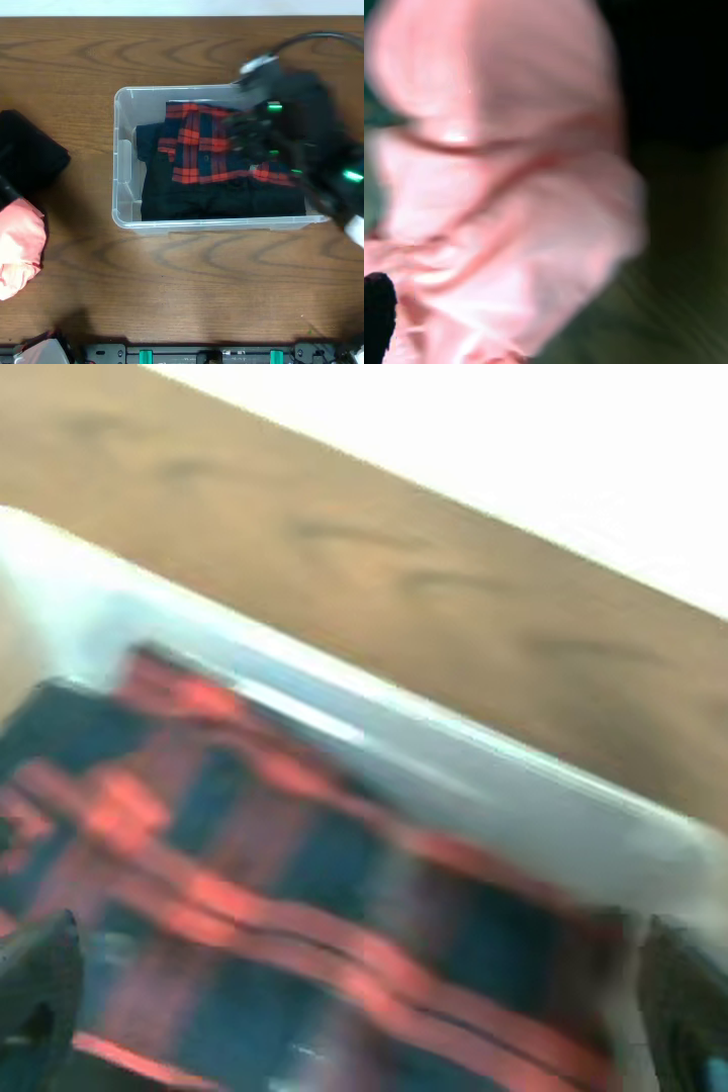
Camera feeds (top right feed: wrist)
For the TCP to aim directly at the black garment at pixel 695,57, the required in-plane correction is 8.7 cm to the right and 2.7 cm up.
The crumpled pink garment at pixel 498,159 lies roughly 9.7 cm from the fingertips.
